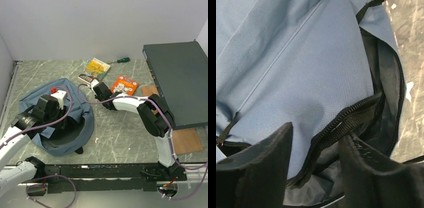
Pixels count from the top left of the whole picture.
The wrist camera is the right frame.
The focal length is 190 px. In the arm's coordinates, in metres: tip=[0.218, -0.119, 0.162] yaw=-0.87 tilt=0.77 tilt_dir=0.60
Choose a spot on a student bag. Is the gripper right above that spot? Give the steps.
Student bag: pixel (291, 65)
Where the gripper would land: (313, 116)
Gap right in the picture ≈ -0.025 m
Gap up in the picture ≈ 0.056 m
Picture right, in the arm's axes = (cos(yaw), sin(yaw)) = (cos(-0.87), sin(-0.87)) = (0.645, -0.764)
Picture up, in the arm's axes = (-sin(yaw), cos(yaw)) = (0.764, 0.645)
Move = gap right × picture right + gap up × picture up = -0.025 × (0.645, -0.764) + 0.056 × (0.764, 0.645) = (0.027, 0.055) m
Goal = tip + move = (0.218, -0.119) + (0.027, 0.055) = (0.245, -0.064) m
Length of the move = √(0.027² + 0.055²) = 0.061 m
Lined up (within 0.02 m)? 0.061 ≥ 0.02, so no
